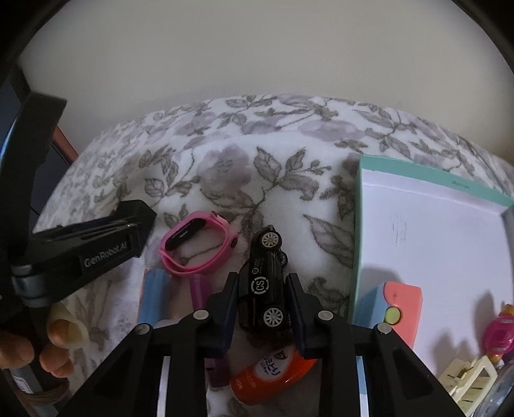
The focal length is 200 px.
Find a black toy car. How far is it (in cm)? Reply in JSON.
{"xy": [263, 313], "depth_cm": 8.8}
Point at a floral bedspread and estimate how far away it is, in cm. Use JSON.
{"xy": [257, 159], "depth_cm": 19.1}
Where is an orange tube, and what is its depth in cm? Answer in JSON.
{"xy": [281, 368], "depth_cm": 8.5}
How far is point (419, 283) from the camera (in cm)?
10.2
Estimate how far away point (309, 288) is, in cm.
12.4
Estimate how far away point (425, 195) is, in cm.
13.1
